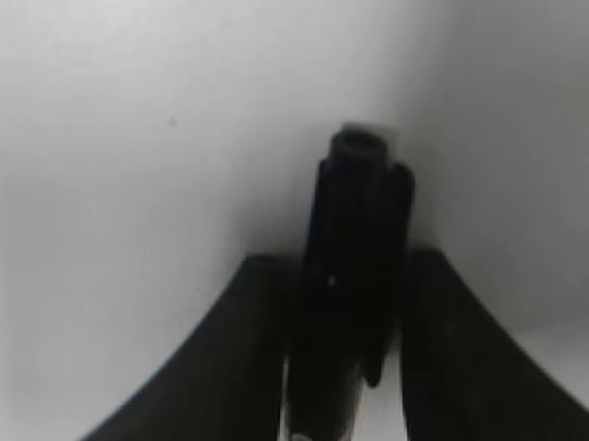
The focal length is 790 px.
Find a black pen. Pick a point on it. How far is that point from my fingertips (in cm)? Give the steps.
Where the fingertips would meet: pixel (346, 320), depth: about 12.1 cm
Black pen: pixel (362, 192), depth: about 10.2 cm
Ahead = object depth - fingertip depth = 10.2 - 12.1 = -1.9 cm
Right of the fingertips: about 0.2 cm
Down from the fingertips: about -2.1 cm
Total distance = sqrt(ahead^2 + right^2 + down^2) = sqrt((-1.9)^2 + 0.2^2 + (-2.1)^2) = 2.8 cm
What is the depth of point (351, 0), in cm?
9.5
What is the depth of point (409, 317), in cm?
10.9
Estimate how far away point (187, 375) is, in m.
0.084
